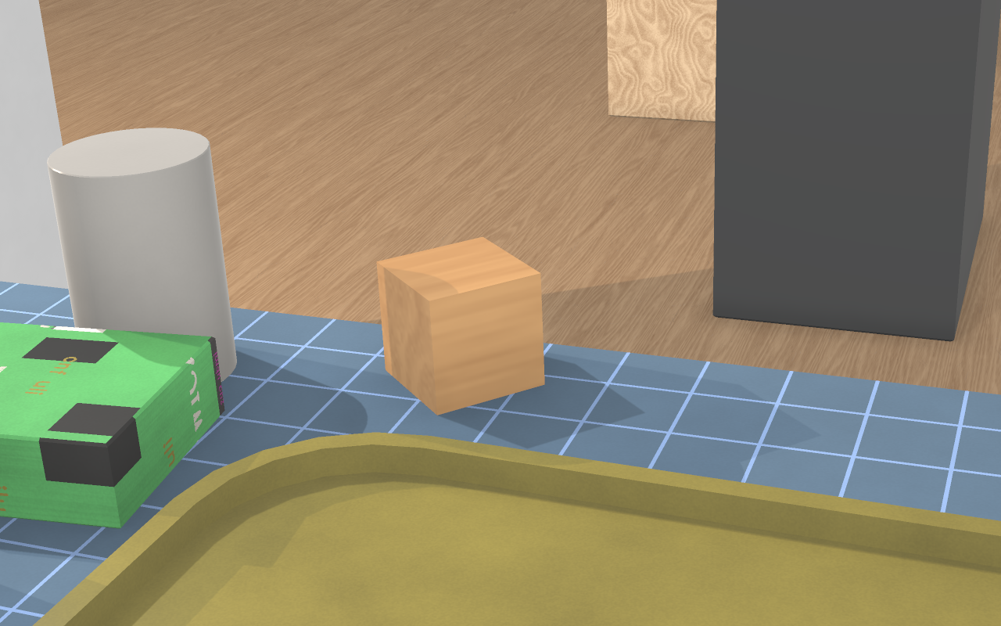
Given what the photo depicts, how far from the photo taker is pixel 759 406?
0.482 metres

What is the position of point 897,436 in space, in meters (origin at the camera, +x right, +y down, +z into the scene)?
(0.119, 0.037, 0.461)

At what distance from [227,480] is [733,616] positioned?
0.479 ft

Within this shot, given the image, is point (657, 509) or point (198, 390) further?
point (198, 390)

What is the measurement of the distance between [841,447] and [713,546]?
72 millimetres

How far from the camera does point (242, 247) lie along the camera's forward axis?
2375 millimetres

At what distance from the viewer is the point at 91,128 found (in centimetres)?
301.1

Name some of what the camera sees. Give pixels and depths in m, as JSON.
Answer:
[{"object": "cylinder", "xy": [143, 235], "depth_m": 0.481}]

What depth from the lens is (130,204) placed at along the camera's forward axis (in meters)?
0.476

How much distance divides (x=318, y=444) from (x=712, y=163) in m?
2.255

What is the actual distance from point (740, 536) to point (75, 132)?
276.2 cm

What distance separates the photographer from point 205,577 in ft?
1.318

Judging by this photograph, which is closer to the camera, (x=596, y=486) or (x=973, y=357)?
(x=596, y=486)

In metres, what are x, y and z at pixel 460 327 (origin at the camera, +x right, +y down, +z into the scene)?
(-0.013, 0.005, 0.480)

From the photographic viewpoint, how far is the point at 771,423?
47.2cm

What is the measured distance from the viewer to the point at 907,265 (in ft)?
6.335

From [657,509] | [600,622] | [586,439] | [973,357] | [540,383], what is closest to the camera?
[600,622]

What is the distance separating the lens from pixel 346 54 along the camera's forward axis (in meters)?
3.466
